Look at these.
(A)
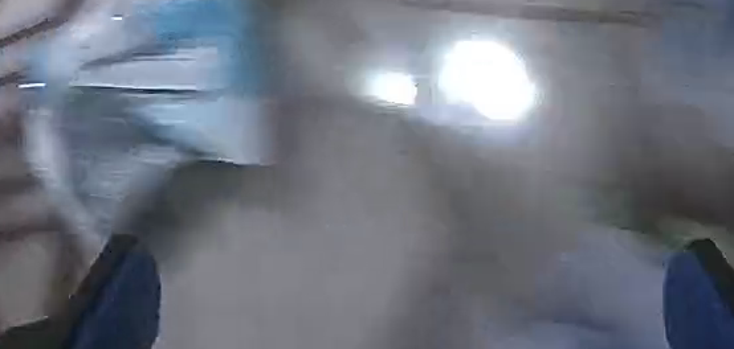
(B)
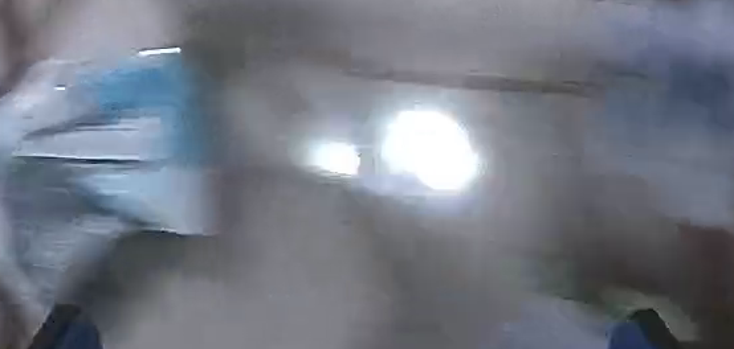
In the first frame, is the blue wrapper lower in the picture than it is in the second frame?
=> no
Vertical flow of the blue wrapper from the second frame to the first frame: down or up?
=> up
